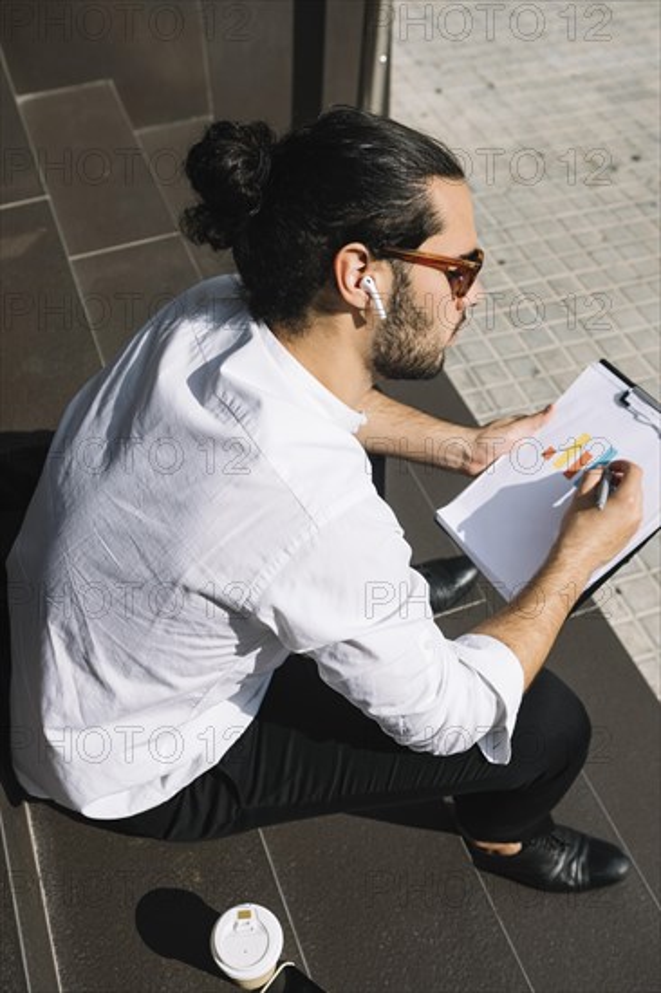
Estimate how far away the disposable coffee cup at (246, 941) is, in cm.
183.3
